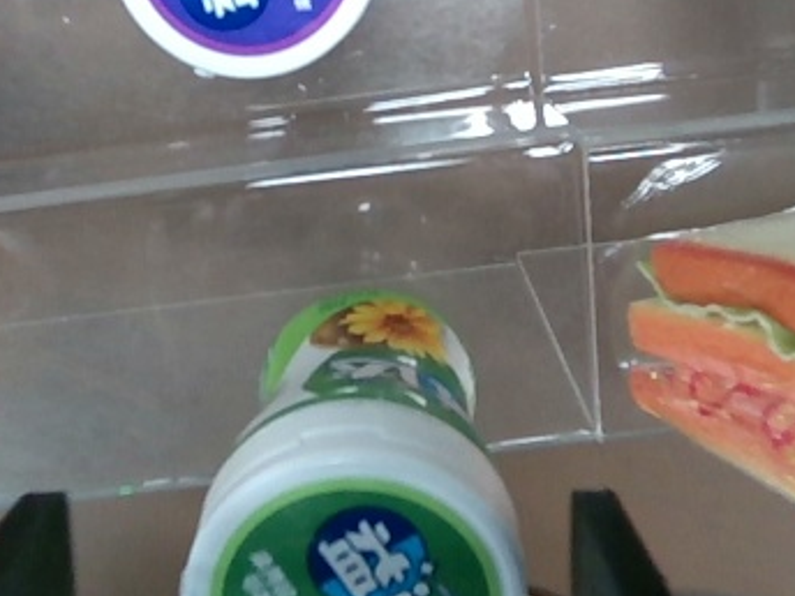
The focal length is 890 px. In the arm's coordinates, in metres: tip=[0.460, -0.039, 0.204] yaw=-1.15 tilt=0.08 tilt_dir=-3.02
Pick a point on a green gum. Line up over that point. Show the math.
Green gum: pixel (357, 548)
Going straight down, the gripper lands at: (328, 503)
Gap right in the image ≈ 0.006 m
Gap up in the image ≈ 0.002 m
Image right, in the arm's axes = (cos(yaw), sin(yaw)) = (cos(-1.15), sin(-1.15)) = (0.408, -0.913)
Image up, in the arm's axes = (-sin(yaw), cos(yaw)) = (0.913, 0.408)
Move = gap right * image right + gap up * image up = 0.006 * (0.408, -0.913) + 0.002 * (0.913, 0.408) = (0.004, -0.005) m
Target = tip + move = (0.460, -0.039) + (0.004, -0.005) = (0.464, -0.044) m
Length of the move = sqrt(0.004^2 + (-0.005)^2) = 0.006 m
Already lined up (within 0.02 m)? 0.006 < 0.02, so yes
